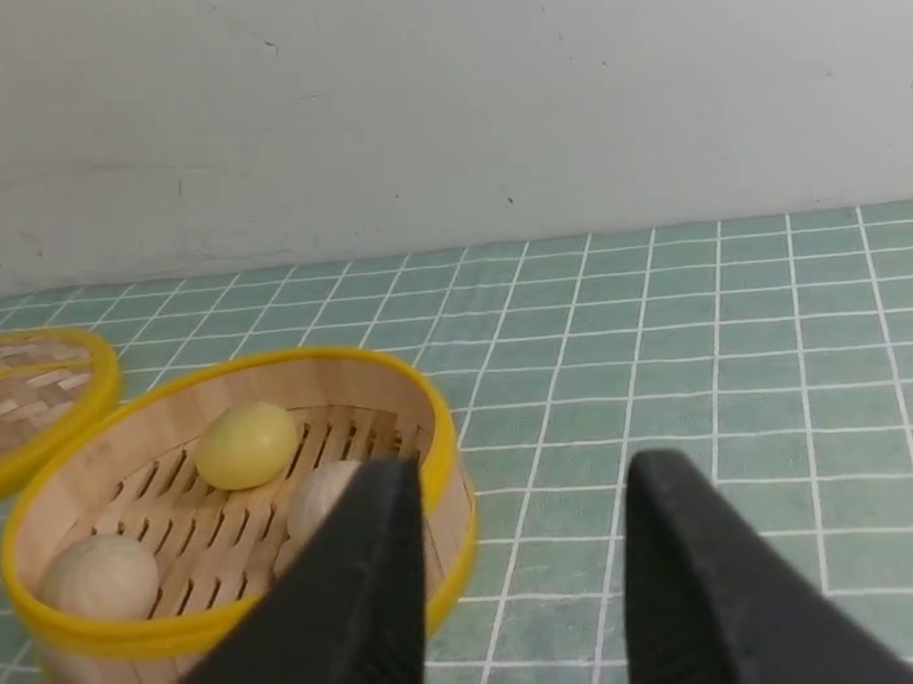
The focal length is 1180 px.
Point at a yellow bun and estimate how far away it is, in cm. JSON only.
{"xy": [247, 445], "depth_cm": 61.2}
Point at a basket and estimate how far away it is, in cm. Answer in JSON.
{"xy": [120, 486], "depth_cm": 65.7}
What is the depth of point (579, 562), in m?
0.57
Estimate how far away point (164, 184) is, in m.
0.97
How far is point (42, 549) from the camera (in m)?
0.59
